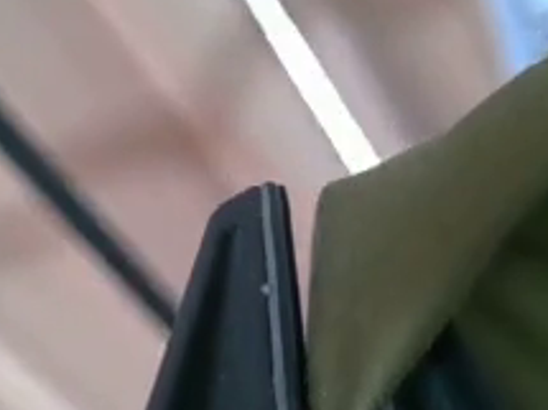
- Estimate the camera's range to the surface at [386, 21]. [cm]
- roughly 73.8 cm
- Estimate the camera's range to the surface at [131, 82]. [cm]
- roughly 75.5 cm
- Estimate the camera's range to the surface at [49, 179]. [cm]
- roughly 46.4 cm
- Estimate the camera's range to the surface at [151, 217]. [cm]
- roughly 82.6 cm
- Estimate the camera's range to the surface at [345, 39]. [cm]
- roughly 73.6 cm
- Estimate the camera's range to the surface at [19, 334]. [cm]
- roughly 87.9 cm
